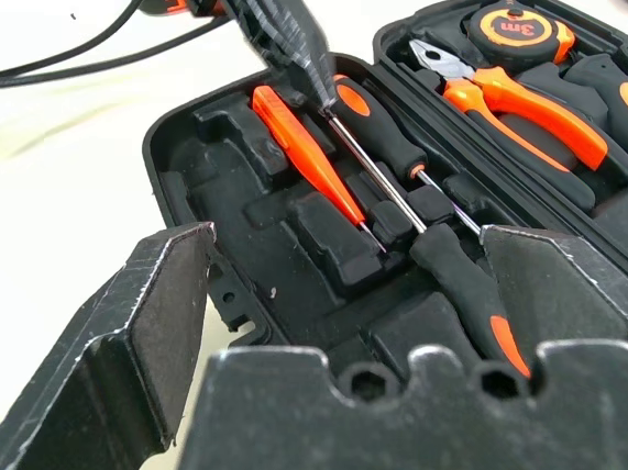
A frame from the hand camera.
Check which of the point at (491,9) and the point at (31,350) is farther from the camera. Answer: The point at (491,9).
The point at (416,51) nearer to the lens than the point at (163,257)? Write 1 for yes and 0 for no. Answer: 0
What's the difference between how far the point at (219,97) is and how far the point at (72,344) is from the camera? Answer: 188 mm.
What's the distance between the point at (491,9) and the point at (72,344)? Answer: 325 mm.
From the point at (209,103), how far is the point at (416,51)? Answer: 133 mm.
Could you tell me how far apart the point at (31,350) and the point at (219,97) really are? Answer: 157 mm.
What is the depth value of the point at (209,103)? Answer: 246 mm.
